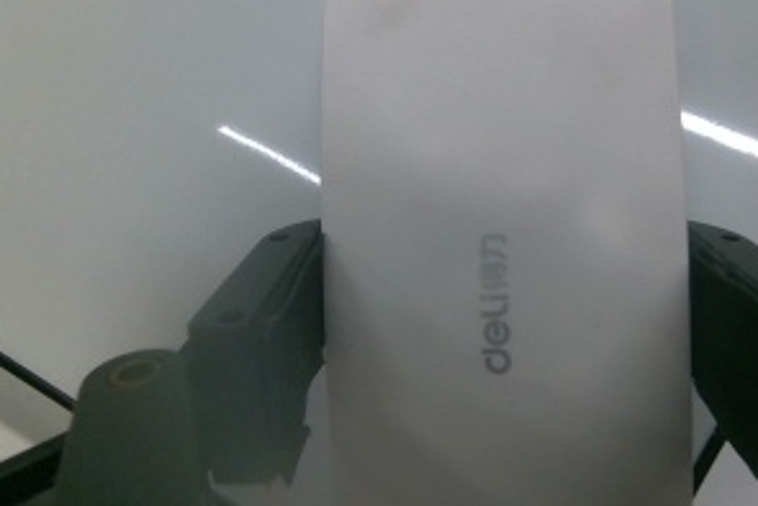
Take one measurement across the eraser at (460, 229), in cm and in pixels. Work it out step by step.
Real size ≈ 5.8 cm
Edges: (325, 232), (684, 226)
Size in pixels = √((684 - 325)² + (232 - 226)²) = 359 px
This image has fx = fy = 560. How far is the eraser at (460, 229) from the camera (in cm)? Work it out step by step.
Distance from the camera = focal length × real size / size in pixels = 560 × 5.8 / 359 = 9.0 cm
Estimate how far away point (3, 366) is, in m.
0.140
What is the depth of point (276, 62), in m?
0.121
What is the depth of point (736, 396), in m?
0.077
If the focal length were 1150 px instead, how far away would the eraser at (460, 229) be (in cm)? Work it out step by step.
Distance from the camera = focal length × real size / size in pixels = 1150 × 5.8 / 359 = 18.6 cm
